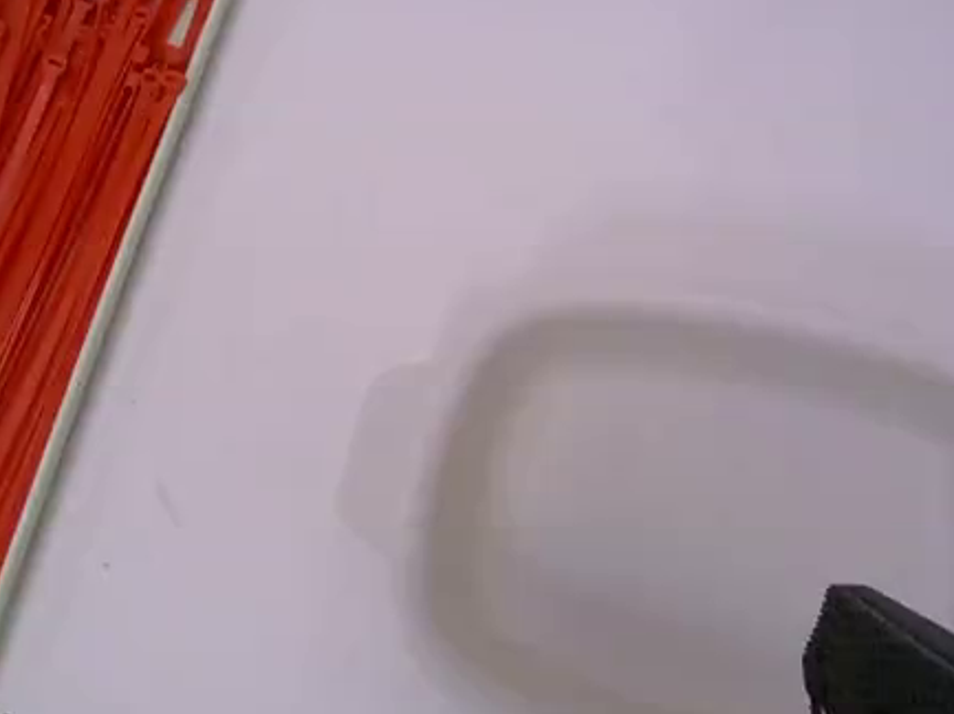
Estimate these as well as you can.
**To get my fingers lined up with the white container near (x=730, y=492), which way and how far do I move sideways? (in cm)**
11.2 centimetres to the right

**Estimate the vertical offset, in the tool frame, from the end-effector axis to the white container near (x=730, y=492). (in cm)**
10.8 centimetres down

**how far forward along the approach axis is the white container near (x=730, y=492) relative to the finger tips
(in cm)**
17.1 centimetres

